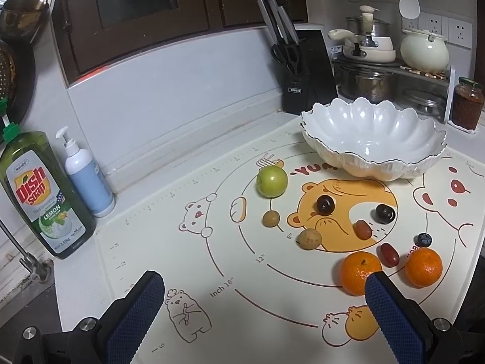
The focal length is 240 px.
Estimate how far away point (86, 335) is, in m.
0.055
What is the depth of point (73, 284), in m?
0.284
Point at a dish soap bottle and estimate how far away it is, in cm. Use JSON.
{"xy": [72, 228], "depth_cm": 32.7}
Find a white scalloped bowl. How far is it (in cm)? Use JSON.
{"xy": [385, 142], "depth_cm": 46.8}
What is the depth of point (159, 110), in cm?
46.5
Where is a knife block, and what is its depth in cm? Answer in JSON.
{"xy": [314, 85], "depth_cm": 58.0}
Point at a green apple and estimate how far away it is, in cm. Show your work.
Position in the image: (272, 180)
Endpoints: (272, 165), (272, 198)
Apparent size = 198 - 165 = 33 px
Actual size ≈ 4.9 cm
Depth = focal length · actual size / apparent size = 240 · 4.9 / 33 = 35.6 cm
